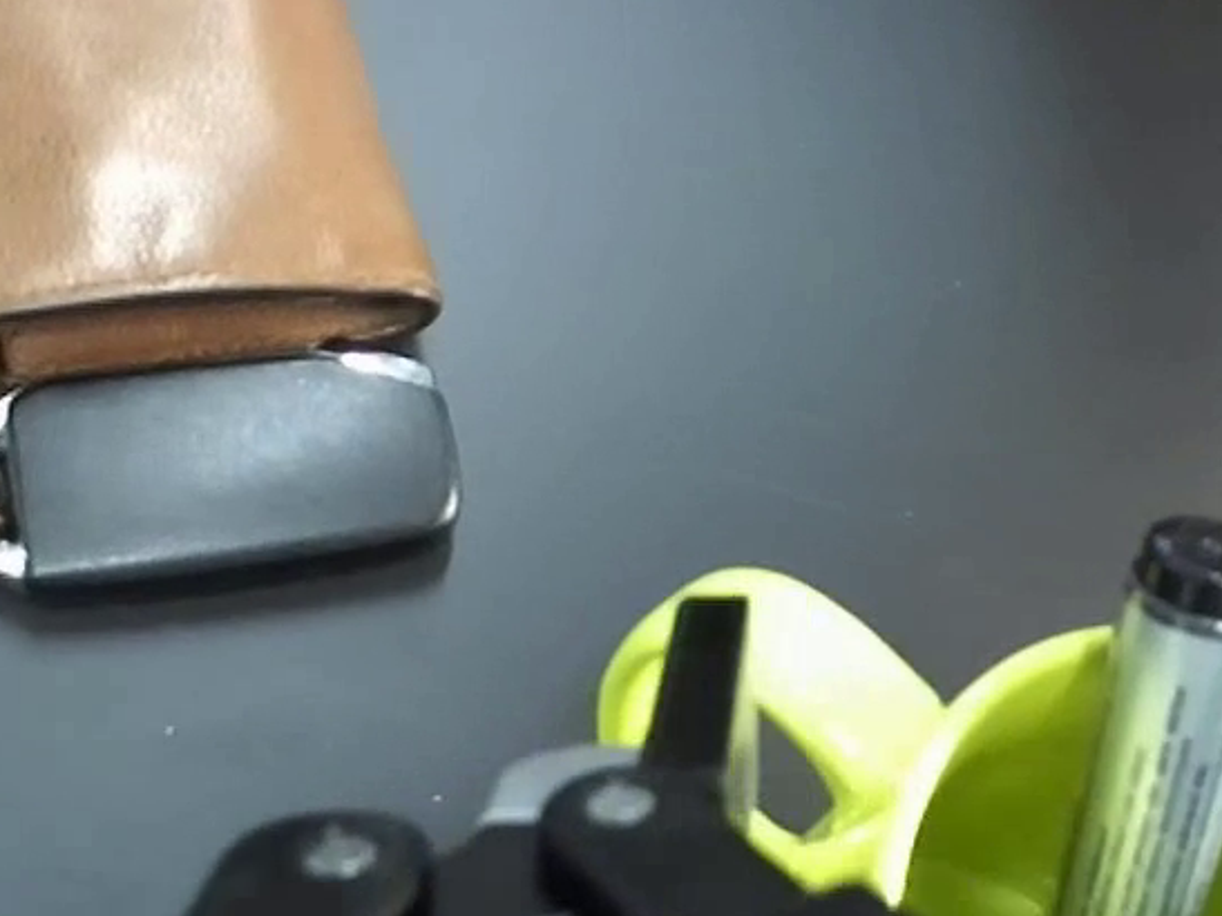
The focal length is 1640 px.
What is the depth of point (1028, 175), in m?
0.367
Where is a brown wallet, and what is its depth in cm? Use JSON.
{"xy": [141, 173], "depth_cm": 25.8}
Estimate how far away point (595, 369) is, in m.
0.305
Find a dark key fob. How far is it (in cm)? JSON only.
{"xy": [211, 468], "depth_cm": 25.3}
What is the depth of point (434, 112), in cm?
31.8
